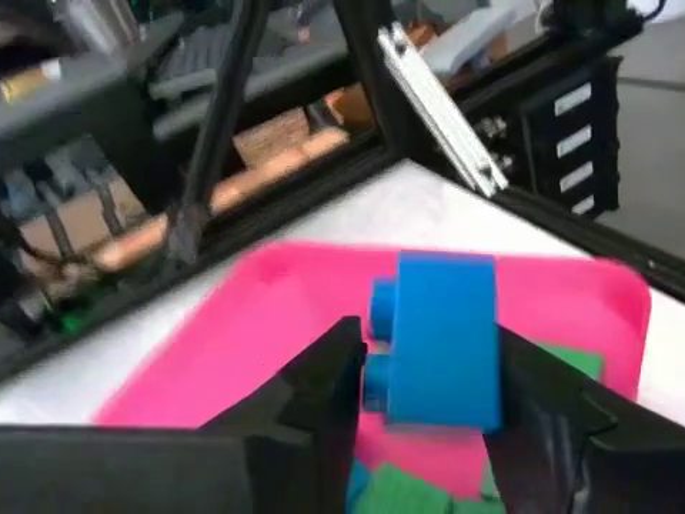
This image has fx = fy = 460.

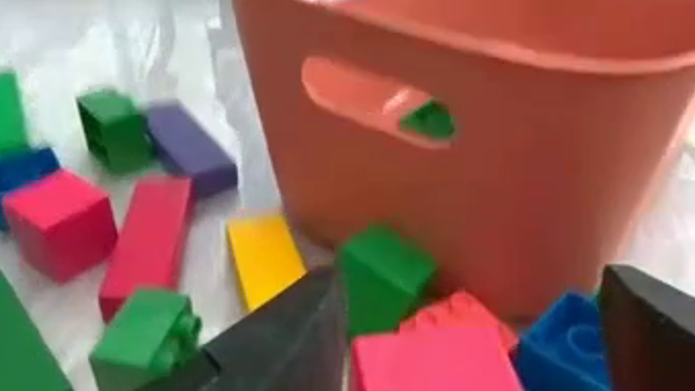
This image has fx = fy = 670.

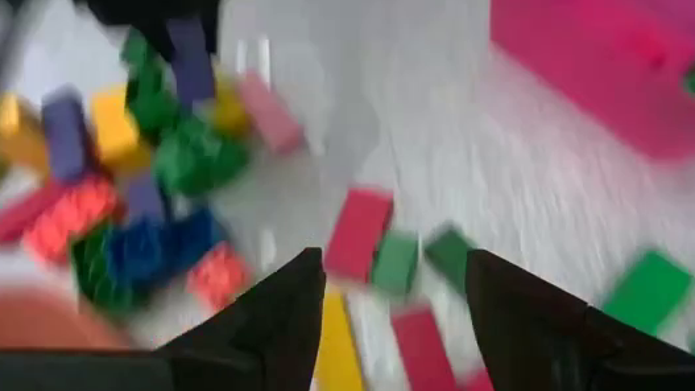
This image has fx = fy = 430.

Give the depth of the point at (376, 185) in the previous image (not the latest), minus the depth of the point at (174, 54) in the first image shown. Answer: -46.5 cm
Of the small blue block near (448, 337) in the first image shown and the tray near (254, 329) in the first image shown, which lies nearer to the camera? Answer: the small blue block
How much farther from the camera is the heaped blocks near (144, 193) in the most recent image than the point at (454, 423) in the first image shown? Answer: 22.3 cm
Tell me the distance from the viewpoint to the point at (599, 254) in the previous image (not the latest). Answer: 23.3 cm
